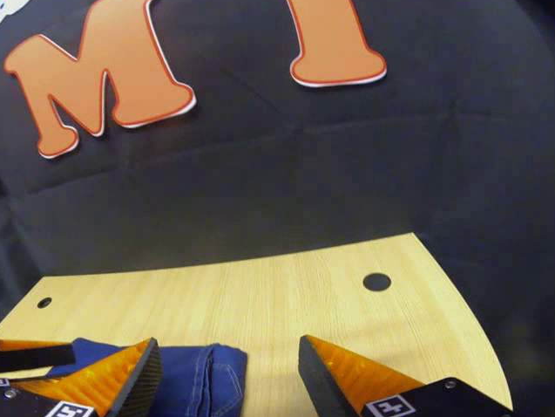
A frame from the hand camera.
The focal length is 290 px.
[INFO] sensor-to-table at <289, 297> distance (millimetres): 480
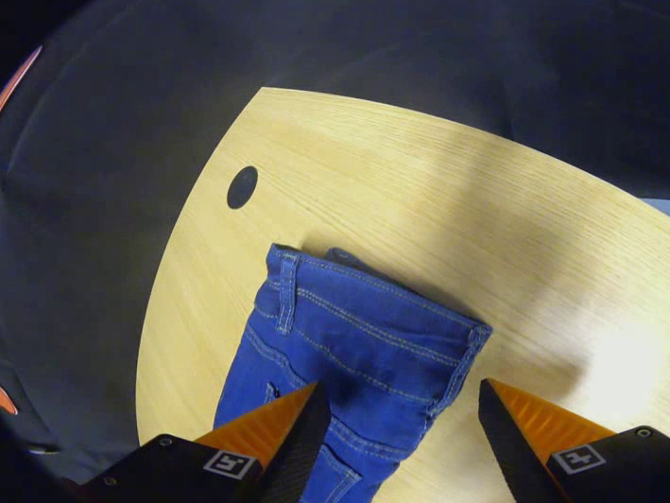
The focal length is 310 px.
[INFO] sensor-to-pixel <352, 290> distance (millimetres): 184
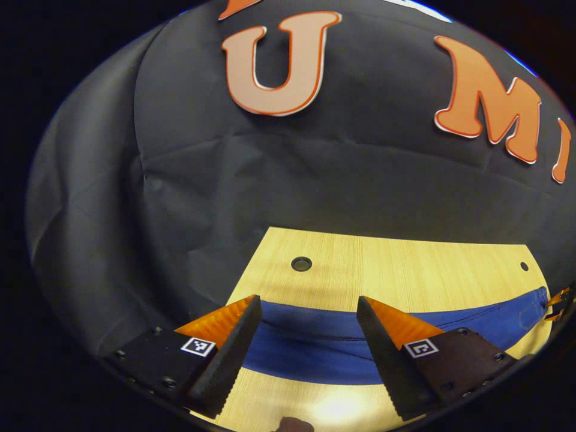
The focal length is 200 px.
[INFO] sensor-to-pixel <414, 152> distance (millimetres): 326
